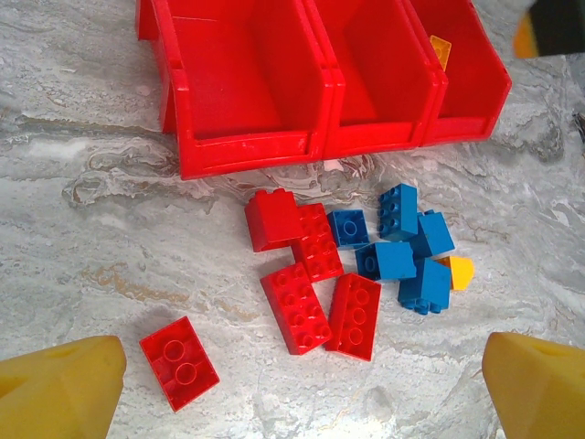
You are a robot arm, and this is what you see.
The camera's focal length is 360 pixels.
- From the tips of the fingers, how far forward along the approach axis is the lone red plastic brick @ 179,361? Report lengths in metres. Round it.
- 0.10 m
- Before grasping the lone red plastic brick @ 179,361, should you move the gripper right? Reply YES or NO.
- NO
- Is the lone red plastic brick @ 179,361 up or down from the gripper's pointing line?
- down
